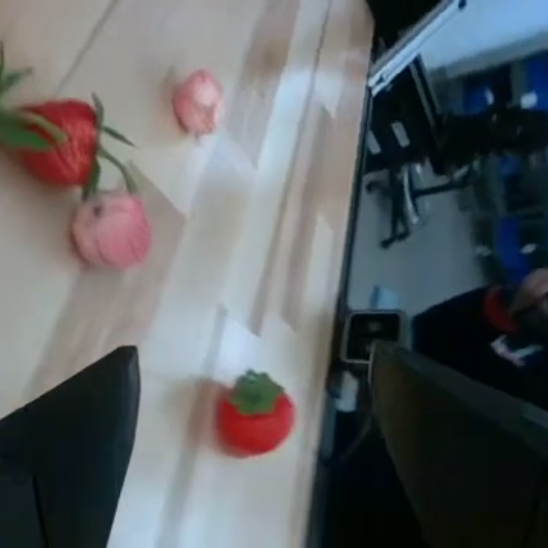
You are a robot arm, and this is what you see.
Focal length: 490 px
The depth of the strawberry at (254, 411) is 9.7 inches.
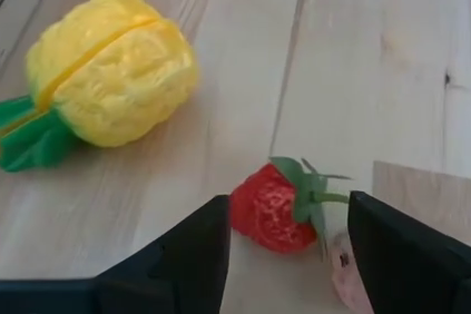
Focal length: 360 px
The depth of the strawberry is 4.4 inches.
